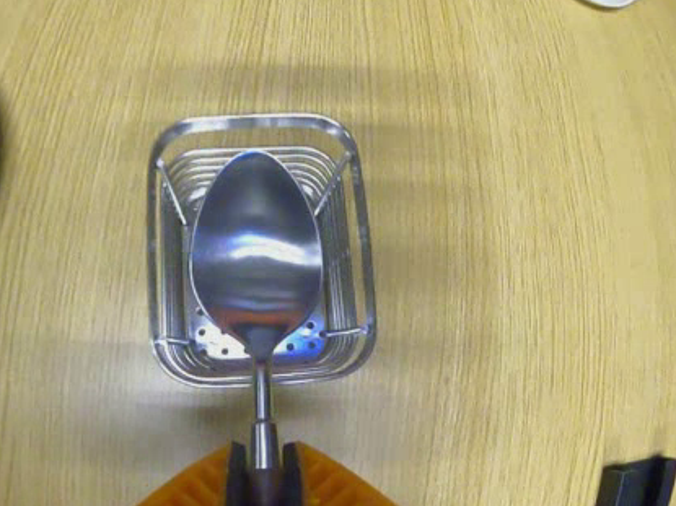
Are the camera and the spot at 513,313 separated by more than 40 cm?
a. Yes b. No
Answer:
b
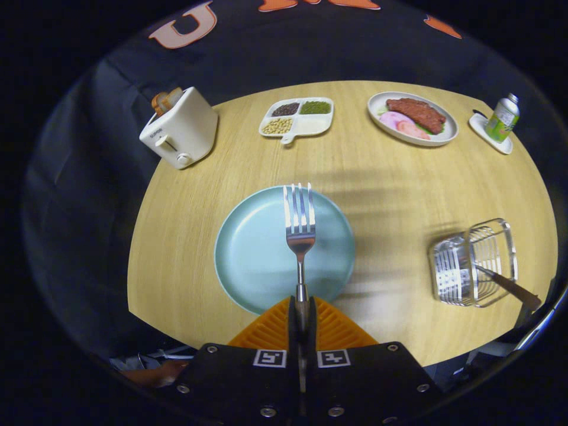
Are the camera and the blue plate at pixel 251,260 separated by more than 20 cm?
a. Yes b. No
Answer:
a
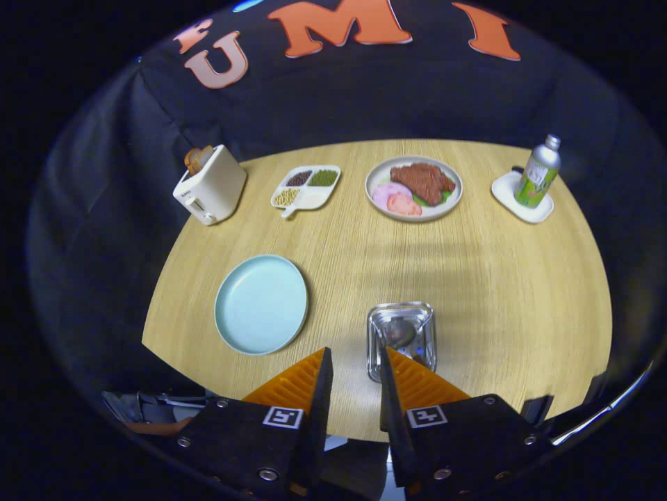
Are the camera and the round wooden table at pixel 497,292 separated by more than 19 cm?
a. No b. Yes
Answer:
b
